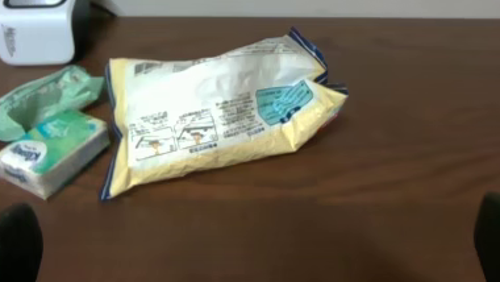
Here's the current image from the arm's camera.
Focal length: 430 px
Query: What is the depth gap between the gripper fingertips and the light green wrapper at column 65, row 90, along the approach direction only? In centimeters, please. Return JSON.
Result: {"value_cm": 28.2}
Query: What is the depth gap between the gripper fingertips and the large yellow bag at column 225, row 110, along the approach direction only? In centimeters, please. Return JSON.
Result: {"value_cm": 22.1}
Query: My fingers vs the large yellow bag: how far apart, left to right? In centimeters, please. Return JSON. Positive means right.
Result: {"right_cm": -2.0}
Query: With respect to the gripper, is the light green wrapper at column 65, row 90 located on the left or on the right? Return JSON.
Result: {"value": "left"}
